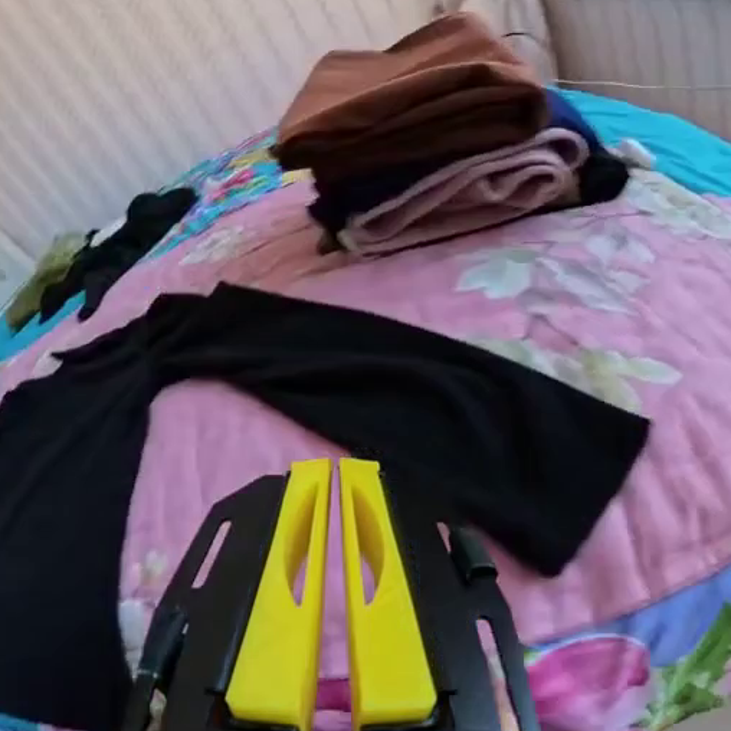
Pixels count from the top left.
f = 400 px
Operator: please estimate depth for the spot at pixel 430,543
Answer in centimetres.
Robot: 8.2 centimetres
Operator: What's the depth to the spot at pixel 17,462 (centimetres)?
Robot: 42.5 centimetres
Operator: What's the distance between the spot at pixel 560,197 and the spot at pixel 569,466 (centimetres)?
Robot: 32.0 centimetres
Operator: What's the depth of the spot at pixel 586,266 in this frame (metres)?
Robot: 0.325 metres
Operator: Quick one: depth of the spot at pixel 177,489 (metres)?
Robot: 0.289 metres
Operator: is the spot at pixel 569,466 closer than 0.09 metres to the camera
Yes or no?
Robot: no
